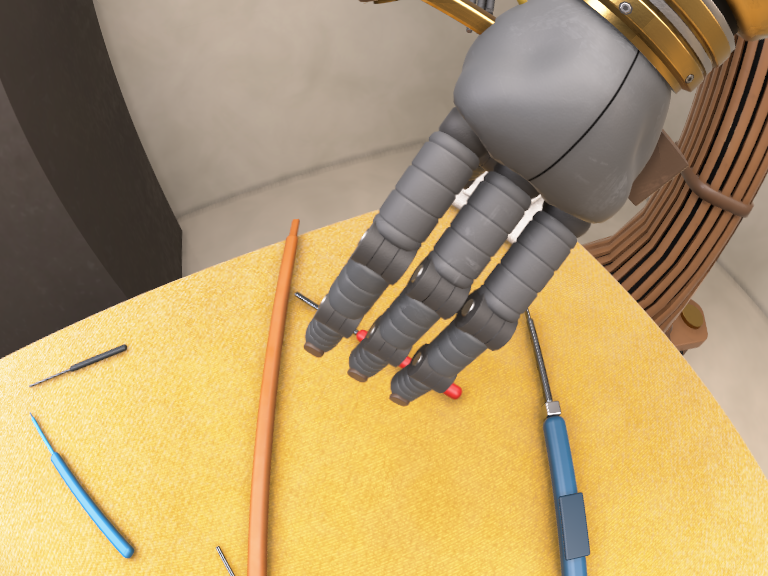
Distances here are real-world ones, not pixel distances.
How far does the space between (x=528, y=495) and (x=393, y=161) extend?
2.01 meters

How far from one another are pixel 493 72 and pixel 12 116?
941mm

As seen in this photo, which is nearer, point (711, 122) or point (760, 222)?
point (711, 122)

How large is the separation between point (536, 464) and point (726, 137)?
0.78 metres

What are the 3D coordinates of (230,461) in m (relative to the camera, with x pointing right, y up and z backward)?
(-0.151, -0.171, -0.311)

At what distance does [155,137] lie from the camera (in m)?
1.48

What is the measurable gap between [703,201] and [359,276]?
0.88m

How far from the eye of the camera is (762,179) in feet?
1.55

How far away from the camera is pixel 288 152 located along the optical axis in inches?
74.24

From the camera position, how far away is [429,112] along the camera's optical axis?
2053mm

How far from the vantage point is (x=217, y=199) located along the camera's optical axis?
1890mm

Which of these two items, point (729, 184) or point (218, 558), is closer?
point (218, 558)

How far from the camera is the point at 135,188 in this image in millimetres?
1172

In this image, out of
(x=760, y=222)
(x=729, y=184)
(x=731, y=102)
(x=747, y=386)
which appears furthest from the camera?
(x=760, y=222)

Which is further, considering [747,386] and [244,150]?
[244,150]

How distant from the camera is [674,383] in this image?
32.8cm

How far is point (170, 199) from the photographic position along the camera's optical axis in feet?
5.74

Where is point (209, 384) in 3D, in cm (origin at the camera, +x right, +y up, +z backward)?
(-19.5, -10.8, -36.8)

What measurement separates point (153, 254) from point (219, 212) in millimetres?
678

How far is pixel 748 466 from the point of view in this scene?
0.24m

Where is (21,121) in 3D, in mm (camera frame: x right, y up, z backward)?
(-790, 363, -452)

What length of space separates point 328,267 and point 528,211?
0.991 ft

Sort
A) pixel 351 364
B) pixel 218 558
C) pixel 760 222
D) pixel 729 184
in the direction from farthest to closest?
pixel 760 222
pixel 729 184
pixel 218 558
pixel 351 364
